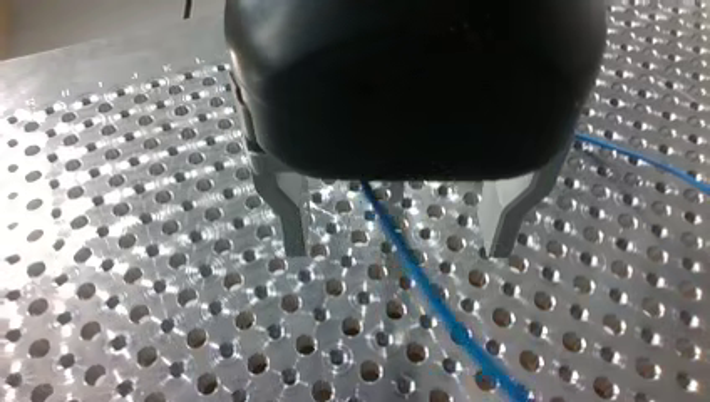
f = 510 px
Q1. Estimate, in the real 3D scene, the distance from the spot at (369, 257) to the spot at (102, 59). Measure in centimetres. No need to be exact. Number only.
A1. 22

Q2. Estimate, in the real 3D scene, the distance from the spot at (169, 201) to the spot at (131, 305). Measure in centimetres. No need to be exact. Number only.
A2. 6

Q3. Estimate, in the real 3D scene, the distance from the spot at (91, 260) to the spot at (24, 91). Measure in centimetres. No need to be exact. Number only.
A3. 14

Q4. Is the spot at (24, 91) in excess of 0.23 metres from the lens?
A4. Yes

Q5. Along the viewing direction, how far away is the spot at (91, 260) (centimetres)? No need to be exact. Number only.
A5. 23

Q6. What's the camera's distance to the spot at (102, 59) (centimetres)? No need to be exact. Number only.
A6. 32

